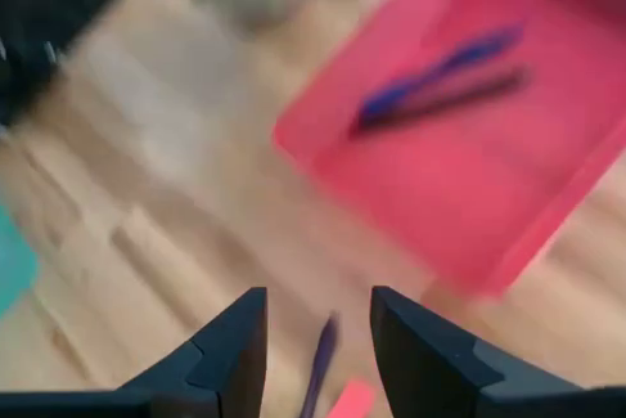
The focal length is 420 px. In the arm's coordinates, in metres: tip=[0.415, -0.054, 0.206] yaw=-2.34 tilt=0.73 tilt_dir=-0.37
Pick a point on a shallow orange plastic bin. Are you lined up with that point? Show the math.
Shallow orange plastic bin: pixel (469, 179)
Spot straight below the gripper: (394, 341)
Error right in the image ≈ 0.064 m
Error up in the image ≈ 0.116 m
Image right, in the arm's axes = (cos(yaw), sin(yaw)) = (cos(-2.34), sin(-2.34)) = (-0.696, -0.718)
Image up, in the arm's axes = (-sin(yaw), cos(yaw)) = (0.718, -0.696)
Move = error right × image right + error up × image up = 0.064 × (-0.696, -0.718) + 0.116 × (0.718, -0.696) = (0.039, -0.127) m
Goal = tip + move = (0.415, -0.054) + (0.039, -0.127) = (0.454, -0.181) m
Distance to move = √(0.039² + (-0.127)²) = 0.133 m
Lined up (within 0.02 m)? 0.133 ≥ 0.02, so no
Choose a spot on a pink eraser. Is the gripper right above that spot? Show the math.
Pink eraser: pixel (351, 409)
Spot straight below the gripper: (394, 341)
Error right in the image ≈ -0.033 m
Error up in the image ≈ -0.046 m
Image right, in the arm's axes = (cos(yaw), sin(yaw)) = (cos(-2.34), sin(-2.34)) = (-0.696, -0.718)
Image up, in the arm's axes = (-sin(yaw), cos(yaw)) = (0.718, -0.696)
Move = error right × image right + error up × image up = -0.033 × (-0.696, -0.718) + (-0.046) × (0.718, -0.696) = (-0.010, 0.056) m
Goal = tip + move = (0.415, -0.054) + (-0.010, 0.056) = (0.405, 0.002) m
Distance to move = √((-0.010)² + 0.056²) = 0.057 m
Lined up (within 0.02 m)? 0.057 ≥ 0.02, so no
